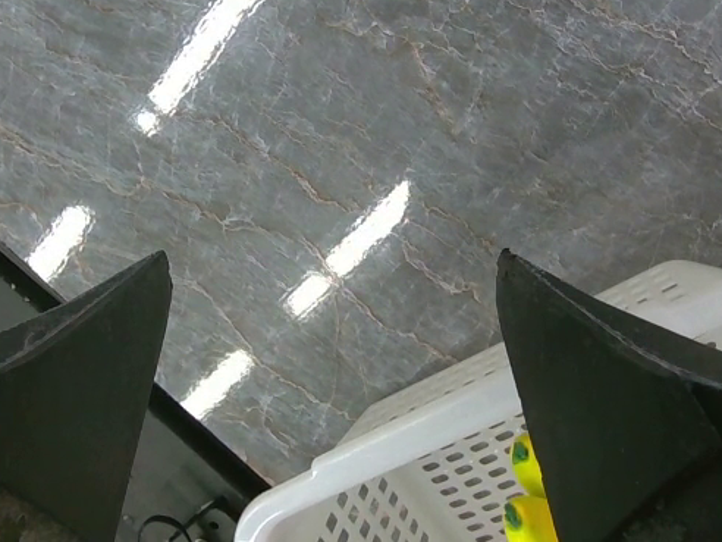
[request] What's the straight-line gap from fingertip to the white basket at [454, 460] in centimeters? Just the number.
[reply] 23.0
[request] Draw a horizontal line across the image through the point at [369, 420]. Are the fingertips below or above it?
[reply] above
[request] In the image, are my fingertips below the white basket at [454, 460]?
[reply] no
